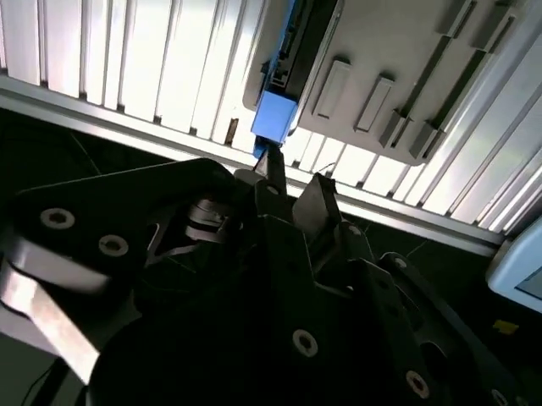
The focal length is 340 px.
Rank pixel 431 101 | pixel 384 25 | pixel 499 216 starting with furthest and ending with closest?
pixel 499 216, pixel 431 101, pixel 384 25

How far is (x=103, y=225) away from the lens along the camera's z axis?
0.237ft

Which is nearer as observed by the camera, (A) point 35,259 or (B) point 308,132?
(A) point 35,259

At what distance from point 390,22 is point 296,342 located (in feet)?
1.035

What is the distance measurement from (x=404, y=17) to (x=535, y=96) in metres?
0.163

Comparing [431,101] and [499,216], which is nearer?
[431,101]

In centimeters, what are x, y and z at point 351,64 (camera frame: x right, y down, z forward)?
(7.7, -12.9, 31.4)

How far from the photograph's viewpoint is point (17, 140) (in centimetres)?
124.9

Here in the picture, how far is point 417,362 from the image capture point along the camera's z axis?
0.236 ft

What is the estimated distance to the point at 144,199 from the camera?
85mm

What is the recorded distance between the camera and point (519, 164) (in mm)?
370

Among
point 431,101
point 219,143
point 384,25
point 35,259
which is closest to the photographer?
point 35,259

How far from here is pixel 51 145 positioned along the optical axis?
1253mm

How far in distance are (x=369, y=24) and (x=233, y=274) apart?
295mm

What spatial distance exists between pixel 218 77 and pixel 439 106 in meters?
0.223

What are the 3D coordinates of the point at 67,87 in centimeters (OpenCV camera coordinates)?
(-21.1, -11.9, 34.5)

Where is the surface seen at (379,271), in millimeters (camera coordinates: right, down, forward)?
(32, 21, 97)

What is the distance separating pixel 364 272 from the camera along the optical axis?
0.310 ft

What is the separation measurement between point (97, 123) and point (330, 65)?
0.254 m

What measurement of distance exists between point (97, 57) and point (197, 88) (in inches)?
3.99

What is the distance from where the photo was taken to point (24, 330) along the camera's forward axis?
0.074 meters

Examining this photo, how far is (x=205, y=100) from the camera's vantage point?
348mm

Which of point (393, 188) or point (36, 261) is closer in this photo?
point (36, 261)
